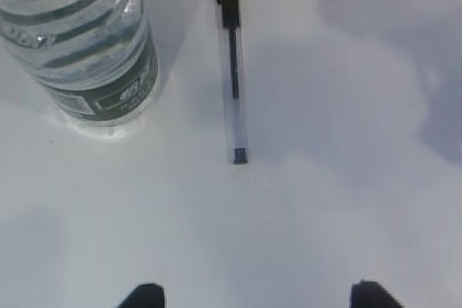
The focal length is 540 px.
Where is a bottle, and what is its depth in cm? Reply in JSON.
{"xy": [62, 0], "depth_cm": 18.1}
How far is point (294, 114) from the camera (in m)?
0.326
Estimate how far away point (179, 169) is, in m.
0.314
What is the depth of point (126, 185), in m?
0.309
